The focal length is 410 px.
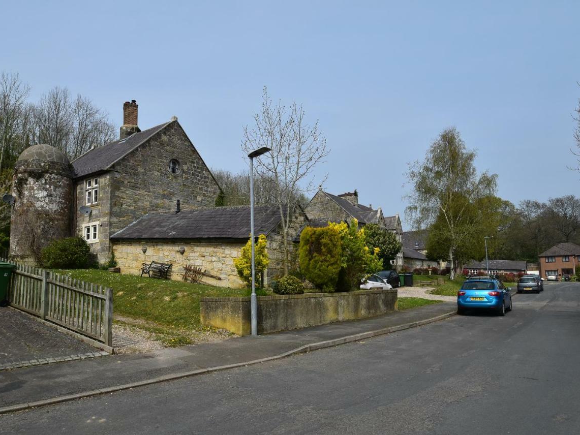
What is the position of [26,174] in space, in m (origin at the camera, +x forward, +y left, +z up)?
(24.24, 15.69, 2.55)

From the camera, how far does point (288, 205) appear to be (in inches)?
746

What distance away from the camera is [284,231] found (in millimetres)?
18546

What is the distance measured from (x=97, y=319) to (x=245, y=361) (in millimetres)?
3999

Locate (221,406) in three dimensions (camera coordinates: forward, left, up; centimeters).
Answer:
(540, 91, -250)

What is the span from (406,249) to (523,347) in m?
57.4

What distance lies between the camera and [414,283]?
37.8 m

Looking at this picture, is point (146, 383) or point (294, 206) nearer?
point (146, 383)

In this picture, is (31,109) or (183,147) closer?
(183,147)

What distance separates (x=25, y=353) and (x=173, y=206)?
21.0 meters

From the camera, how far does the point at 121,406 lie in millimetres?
5390

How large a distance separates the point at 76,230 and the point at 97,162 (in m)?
4.63

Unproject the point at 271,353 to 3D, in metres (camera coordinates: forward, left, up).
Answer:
(8.83, 0.41, -2.95)

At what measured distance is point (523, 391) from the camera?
6097mm

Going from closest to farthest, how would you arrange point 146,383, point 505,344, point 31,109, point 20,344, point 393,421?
point 393,421
point 146,383
point 20,344
point 505,344
point 31,109

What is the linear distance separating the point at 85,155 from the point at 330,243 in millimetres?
25887

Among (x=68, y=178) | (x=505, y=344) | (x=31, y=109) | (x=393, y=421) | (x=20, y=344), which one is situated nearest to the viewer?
(x=393, y=421)

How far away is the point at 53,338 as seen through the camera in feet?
28.5

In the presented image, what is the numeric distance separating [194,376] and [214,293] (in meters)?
7.99

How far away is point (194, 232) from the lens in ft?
66.5

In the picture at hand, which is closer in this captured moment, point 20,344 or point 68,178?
point 20,344

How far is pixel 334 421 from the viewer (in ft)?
15.8

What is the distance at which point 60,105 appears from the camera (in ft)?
133
